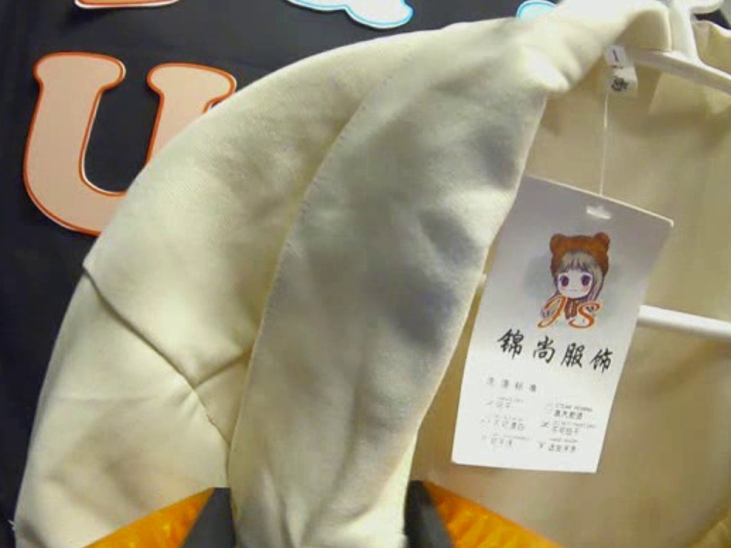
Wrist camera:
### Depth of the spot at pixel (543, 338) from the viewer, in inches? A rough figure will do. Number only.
5

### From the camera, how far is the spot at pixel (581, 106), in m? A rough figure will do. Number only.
0.13

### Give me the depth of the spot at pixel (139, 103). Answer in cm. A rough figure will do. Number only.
56

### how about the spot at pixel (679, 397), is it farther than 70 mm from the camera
Yes

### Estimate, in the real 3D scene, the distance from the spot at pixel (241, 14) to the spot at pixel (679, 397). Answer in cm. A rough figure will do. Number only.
75

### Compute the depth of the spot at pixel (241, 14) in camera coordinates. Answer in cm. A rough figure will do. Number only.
58

